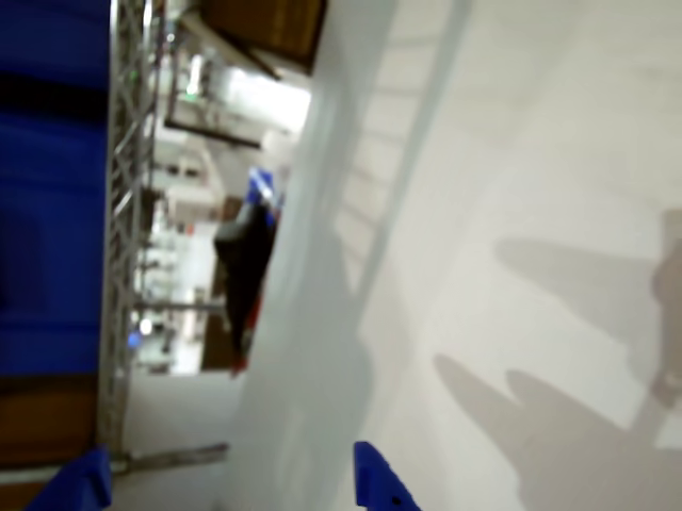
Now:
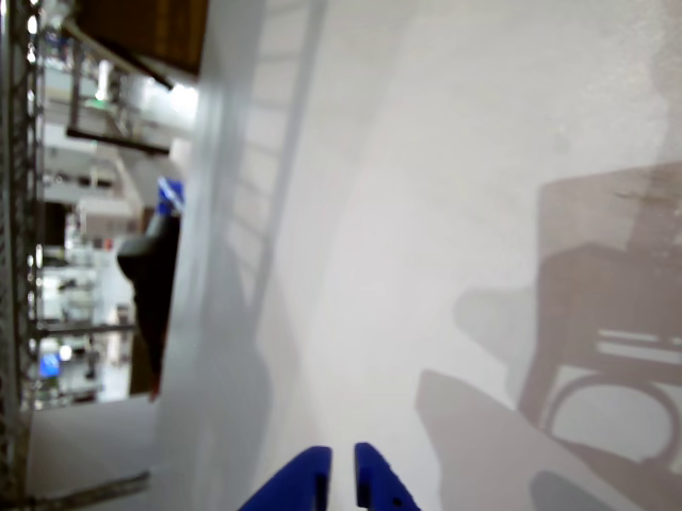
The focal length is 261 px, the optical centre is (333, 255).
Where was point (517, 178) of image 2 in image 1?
out of view
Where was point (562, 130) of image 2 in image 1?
out of view
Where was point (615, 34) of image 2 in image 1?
out of view
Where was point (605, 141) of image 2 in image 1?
out of view
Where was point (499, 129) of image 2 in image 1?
out of view
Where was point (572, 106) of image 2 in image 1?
out of view
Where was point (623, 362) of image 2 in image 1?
out of view
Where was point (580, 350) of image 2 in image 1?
out of view
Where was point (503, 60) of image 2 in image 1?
out of view
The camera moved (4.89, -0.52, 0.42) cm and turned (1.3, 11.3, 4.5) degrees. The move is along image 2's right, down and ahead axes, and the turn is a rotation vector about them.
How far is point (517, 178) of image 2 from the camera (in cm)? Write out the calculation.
Match in image 1: out of view, so can't triangulate
Estimated depth ≈ 9.1 cm
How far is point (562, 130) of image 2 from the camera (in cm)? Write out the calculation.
Match in image 1: out of view, so can't triangulate
Estimated depth ≈ 8.0 cm
